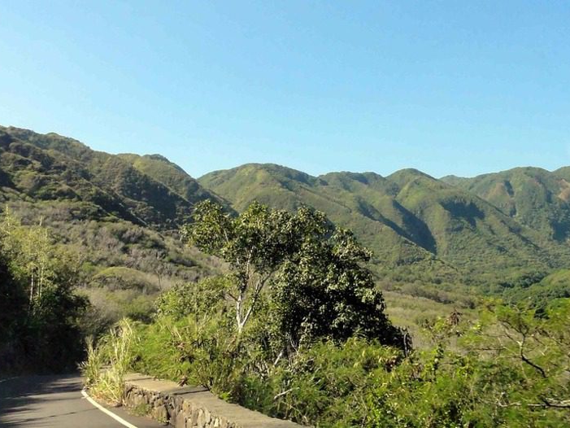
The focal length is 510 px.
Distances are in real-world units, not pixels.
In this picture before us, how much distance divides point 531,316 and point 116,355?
935 cm

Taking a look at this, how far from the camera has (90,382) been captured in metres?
14.8

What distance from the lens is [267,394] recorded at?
367 inches

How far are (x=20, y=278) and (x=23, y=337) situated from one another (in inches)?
145

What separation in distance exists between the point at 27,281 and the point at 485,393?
34.4 m

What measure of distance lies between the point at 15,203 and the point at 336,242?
212 feet

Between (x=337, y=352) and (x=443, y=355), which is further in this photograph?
(x=337, y=352)

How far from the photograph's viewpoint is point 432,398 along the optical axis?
5.56m

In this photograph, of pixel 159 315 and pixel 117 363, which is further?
pixel 159 315

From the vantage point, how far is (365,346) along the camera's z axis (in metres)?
10.2

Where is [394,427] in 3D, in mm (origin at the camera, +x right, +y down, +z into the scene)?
(1266, 2461, 5884)

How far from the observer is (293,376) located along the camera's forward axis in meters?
9.57

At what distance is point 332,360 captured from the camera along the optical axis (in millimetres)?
9454

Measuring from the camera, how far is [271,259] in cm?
1684

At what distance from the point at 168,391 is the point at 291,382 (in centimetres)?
220

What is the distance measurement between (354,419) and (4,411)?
10059 millimetres

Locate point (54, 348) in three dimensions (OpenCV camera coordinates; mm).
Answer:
(-16103, 9397, 36037)

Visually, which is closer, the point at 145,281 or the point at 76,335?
the point at 76,335

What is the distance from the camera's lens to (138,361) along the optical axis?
13349 mm

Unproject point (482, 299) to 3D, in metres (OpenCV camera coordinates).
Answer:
(2.00, 0.87, 5.15)

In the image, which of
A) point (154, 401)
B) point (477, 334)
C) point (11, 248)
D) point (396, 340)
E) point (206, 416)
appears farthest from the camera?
point (11, 248)

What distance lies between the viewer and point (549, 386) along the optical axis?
4278 mm

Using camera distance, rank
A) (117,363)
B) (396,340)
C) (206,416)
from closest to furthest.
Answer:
(206,416) → (117,363) → (396,340)
